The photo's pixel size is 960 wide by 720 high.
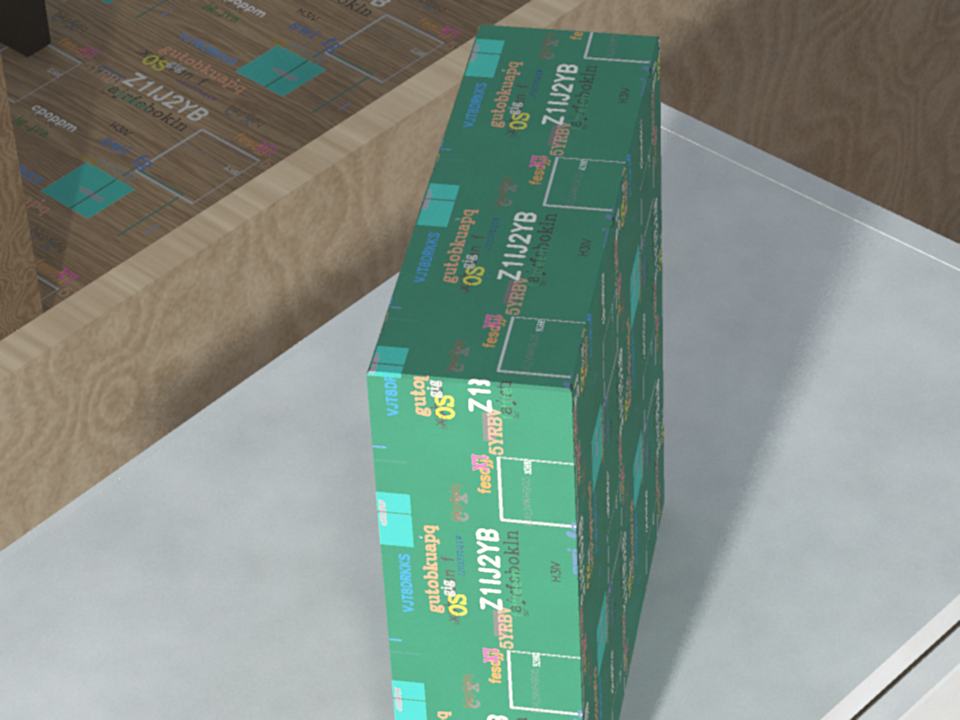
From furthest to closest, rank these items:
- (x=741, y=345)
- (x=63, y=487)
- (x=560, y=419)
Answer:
(x=63, y=487) > (x=741, y=345) > (x=560, y=419)

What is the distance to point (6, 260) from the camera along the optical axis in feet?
9.838

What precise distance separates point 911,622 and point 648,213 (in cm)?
17.2

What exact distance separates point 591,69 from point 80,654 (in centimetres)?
26.5

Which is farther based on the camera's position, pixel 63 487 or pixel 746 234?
pixel 63 487

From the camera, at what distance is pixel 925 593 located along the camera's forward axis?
1.098 m

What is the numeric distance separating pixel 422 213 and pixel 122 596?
0.229 metres

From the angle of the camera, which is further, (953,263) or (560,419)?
(953,263)

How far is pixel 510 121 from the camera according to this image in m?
0.981

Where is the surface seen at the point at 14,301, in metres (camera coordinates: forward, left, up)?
(3.030, 0.427, 0.054)

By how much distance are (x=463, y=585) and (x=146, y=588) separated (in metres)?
0.206

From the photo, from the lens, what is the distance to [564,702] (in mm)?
963

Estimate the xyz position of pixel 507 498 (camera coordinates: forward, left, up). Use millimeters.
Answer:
(915, -8, -38)

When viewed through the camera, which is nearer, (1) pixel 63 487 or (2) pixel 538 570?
(2) pixel 538 570

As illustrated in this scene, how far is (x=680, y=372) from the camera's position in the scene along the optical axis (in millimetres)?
1190

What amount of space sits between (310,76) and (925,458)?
7.514 ft

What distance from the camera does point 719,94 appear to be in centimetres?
171.7

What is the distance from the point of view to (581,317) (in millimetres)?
909

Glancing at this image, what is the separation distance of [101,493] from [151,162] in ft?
7.081

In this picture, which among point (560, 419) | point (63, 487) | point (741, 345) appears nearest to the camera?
point (560, 419)

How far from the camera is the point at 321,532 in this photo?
113.3cm

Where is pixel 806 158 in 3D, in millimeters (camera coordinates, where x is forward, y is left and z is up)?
(1811, -179, 110)

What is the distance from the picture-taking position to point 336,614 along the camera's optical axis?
1102 mm
